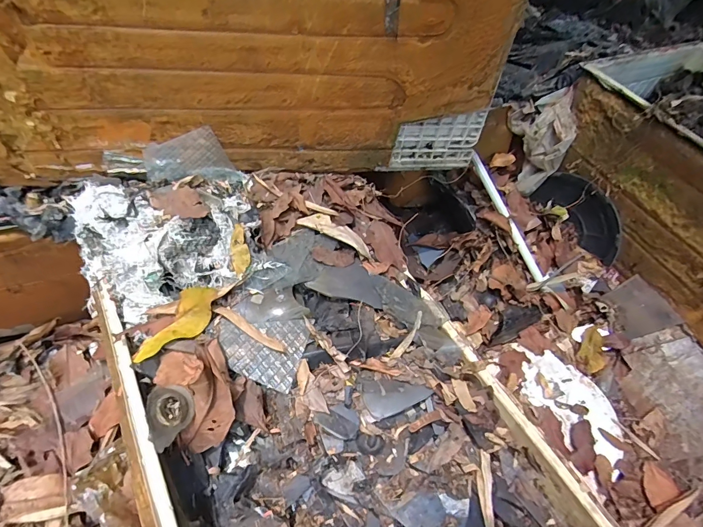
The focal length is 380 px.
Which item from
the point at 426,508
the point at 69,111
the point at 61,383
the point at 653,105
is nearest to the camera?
the point at 426,508

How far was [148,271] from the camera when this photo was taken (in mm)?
627

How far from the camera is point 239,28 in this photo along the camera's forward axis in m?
0.637

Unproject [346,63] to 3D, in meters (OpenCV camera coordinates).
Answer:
(-0.010, -0.375, 0.710)

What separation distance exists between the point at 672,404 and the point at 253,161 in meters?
1.235

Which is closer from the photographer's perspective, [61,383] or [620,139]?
[61,383]

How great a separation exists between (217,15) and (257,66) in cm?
9.4

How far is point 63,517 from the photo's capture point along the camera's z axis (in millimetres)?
675

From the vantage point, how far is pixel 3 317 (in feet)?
3.001

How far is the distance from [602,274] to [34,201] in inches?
56.18

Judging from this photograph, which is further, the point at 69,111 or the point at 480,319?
the point at 480,319

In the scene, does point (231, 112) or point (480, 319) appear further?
point (480, 319)

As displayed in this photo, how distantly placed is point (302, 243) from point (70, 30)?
49.7 cm

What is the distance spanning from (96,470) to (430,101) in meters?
0.965

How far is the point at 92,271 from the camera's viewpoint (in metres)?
0.673

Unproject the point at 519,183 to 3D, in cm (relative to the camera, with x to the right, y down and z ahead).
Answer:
(56.5, -26.9, 127.8)

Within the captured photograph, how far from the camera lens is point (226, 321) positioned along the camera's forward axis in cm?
63.8

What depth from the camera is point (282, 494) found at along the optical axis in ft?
1.873

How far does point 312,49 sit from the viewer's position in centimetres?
68.5

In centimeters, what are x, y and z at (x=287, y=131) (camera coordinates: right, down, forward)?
(-13.4, -27.5, 78.7)

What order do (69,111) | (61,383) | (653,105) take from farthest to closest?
1. (653,105)
2. (61,383)
3. (69,111)

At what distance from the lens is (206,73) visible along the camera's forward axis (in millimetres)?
669

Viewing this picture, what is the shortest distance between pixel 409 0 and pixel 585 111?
0.713m
